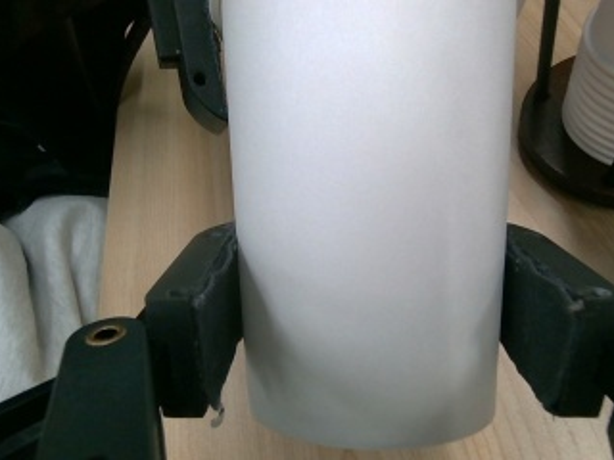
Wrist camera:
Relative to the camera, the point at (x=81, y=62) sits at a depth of 32.0 centimetres.
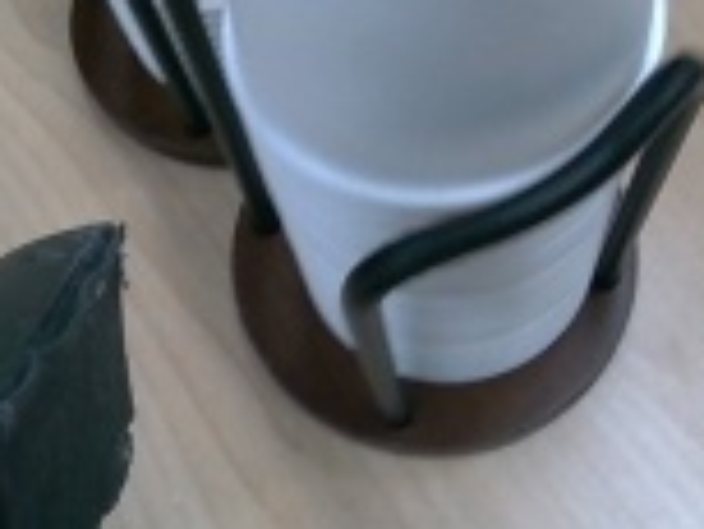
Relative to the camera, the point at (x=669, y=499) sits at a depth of 24.8 centimetres.
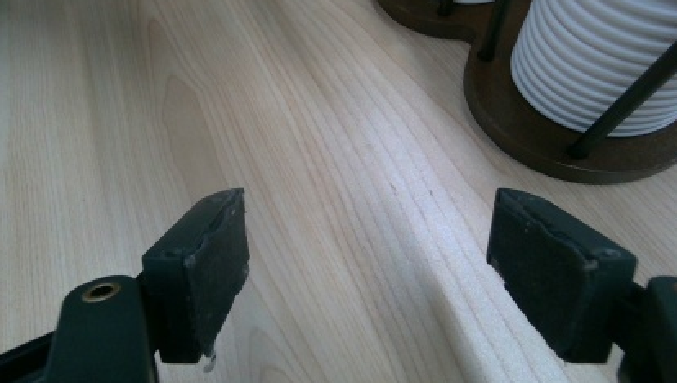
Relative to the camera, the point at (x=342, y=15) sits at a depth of 21.9 centimetres.
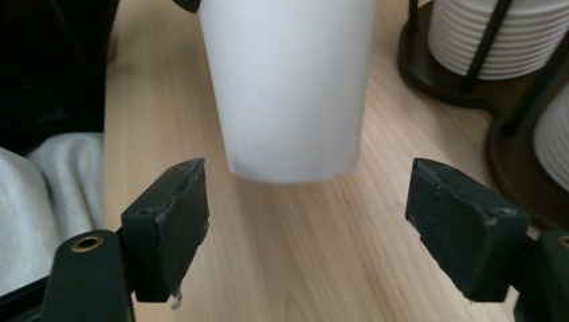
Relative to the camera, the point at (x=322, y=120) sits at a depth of 11.7 centimetres.
